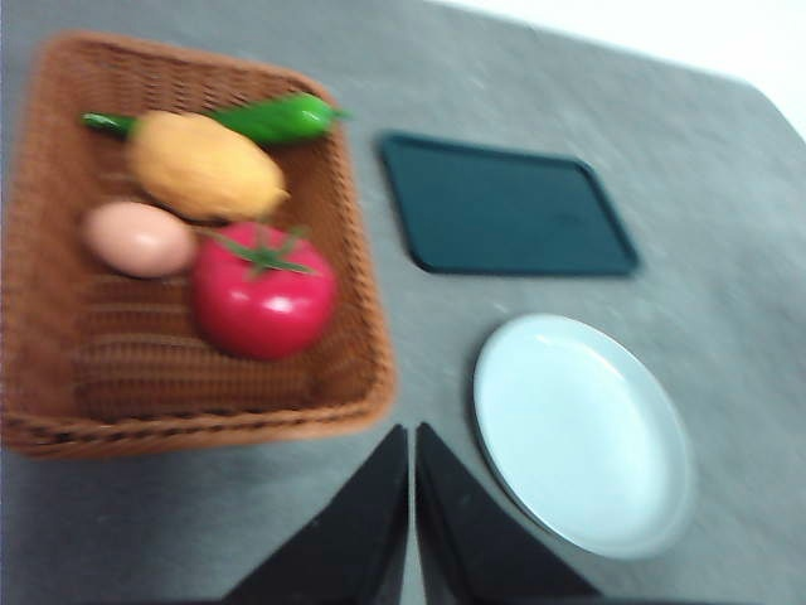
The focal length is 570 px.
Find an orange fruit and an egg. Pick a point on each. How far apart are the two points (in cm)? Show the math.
Orange fruit: pixel (203, 167), depth ≈ 35.7 cm
Egg: pixel (139, 238), depth ≈ 33.3 cm
Gap in the image plane ≈ 5.5 cm
Depth gap = 35.7 − 33.3 = 2.4 cm
Total distance = √(gap in the image plane² + depth gap²) = √(5.5² + 2.4²) = 6.0 cm
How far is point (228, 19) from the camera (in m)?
0.553
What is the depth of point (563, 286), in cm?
53.7
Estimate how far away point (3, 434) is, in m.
0.240
